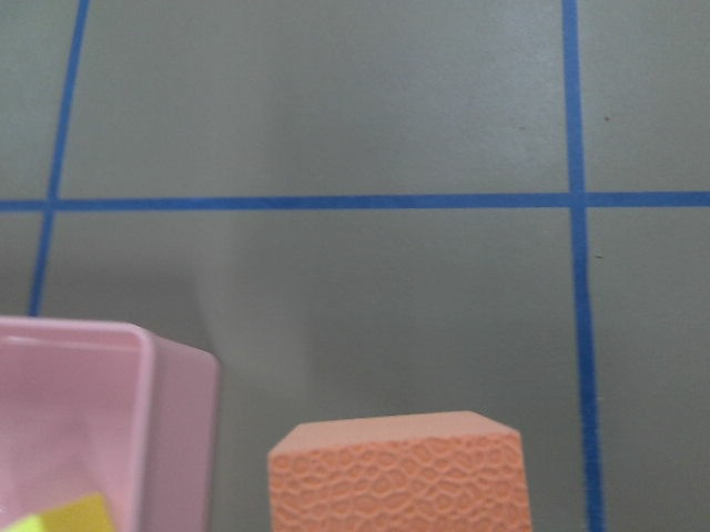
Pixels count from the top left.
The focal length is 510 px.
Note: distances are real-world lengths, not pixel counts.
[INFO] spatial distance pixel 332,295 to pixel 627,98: 0.25 meters.
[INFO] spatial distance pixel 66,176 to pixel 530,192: 0.38 meters.
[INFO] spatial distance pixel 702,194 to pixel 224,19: 0.39 meters.
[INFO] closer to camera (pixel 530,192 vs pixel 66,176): Pixel 530,192.
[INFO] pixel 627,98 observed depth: 0.36 meters.
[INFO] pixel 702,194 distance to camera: 0.34 meters.
